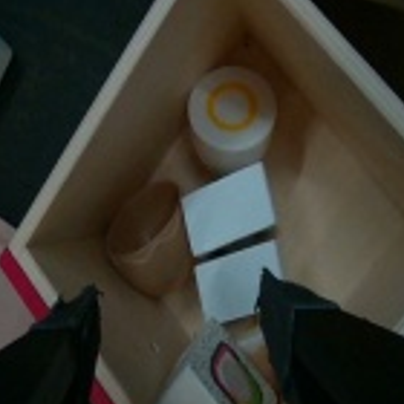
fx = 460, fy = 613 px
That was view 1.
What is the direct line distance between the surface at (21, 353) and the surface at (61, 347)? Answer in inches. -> 0.4
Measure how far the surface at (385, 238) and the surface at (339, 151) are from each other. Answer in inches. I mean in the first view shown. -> 1.5
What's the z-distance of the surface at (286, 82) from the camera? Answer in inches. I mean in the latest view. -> 9.3
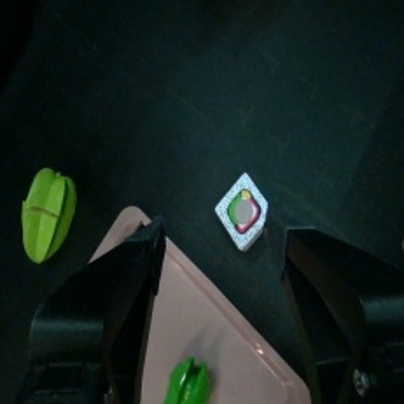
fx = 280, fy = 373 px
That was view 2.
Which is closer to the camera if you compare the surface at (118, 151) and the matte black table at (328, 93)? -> matte black table at (328, 93)
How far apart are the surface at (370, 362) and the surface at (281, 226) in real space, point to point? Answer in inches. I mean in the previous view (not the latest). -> 5.5
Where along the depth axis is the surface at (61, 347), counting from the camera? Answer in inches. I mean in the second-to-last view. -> 3.9
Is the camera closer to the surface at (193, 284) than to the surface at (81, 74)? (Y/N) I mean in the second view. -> Y
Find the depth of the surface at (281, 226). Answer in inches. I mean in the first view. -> 9.1
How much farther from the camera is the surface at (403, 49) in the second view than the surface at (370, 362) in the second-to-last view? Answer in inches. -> 5.8
